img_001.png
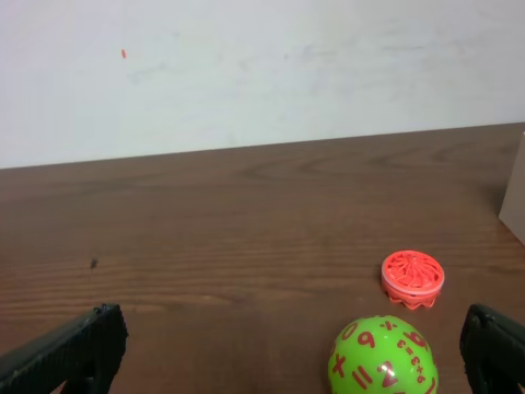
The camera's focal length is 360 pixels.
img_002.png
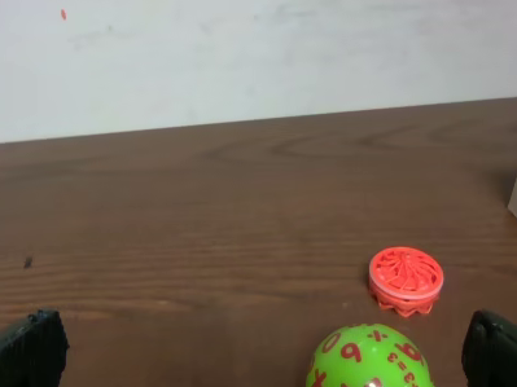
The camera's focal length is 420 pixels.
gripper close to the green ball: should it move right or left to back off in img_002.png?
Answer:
Left
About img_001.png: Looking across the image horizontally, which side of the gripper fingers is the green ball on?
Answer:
Right
